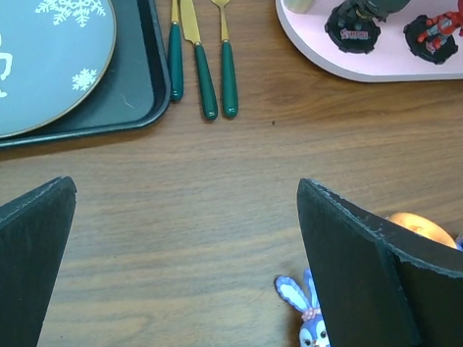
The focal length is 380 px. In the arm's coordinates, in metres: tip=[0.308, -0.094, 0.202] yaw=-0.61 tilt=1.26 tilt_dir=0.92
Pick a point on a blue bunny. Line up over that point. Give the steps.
Blue bunny: pixel (314, 338)
Where the gripper would land: (166, 243)
Gap right in the image ~ 0.110 m
Gap up in the image ~ -0.070 m
Image right, in the arm's axes = (cos(yaw), sin(yaw)) = (cos(-0.61), sin(-0.61)) = (0.820, -0.573)
Image up, in the arm's axes = (-sin(yaw), cos(yaw)) = (0.573, 0.820)
Move = gap right * image right + gap up * image up = 0.110 * (0.820, -0.573) + (-0.070) * (0.573, 0.820) = (0.050, -0.120) m
Target = tip + move = (0.308, -0.094) + (0.050, -0.120) = (0.358, -0.214) m
Length of the move = sqrt(0.050**2 + (-0.120)**2) = 0.130 m
Lined up to begin with (within 0.02 m)? 0.130 >= 0.02, so no
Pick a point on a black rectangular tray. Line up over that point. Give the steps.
Black rectangular tray: pixel (128, 100)
Where the gripper would land: (166, 243)
Gap right in the image ~ -0.041 m
Gap up in the image ~ 0.130 m
Image right, in the arm's axes = (cos(yaw), sin(yaw)) = (cos(-0.61), sin(-0.61)) = (0.820, -0.573)
Image up, in the arm's axes = (-sin(yaw), cos(yaw)) = (0.573, 0.820)
Move = gap right * image right + gap up * image up = -0.041 * (0.820, -0.573) + 0.130 * (0.573, 0.820) = (0.041, 0.130) m
Target = tip + move = (0.308, -0.094) + (0.041, 0.130) = (0.349, 0.036) m
Length of the move = sqrt(0.041**2 + 0.130**2) = 0.136 m
Lined up to begin with (within 0.02 m)? 0.136 >= 0.02, so no
